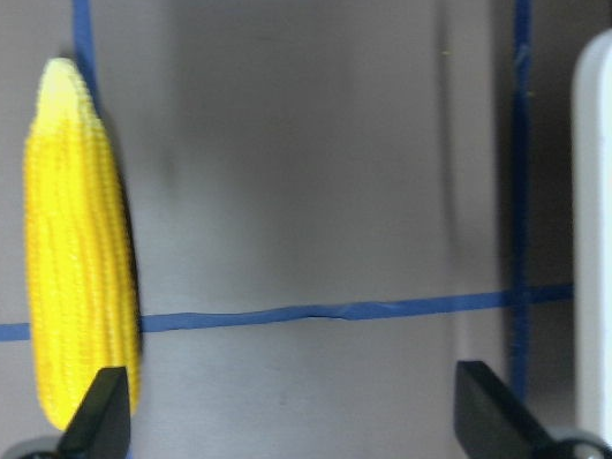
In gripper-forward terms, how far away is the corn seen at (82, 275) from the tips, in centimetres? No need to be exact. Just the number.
10

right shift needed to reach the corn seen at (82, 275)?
nope

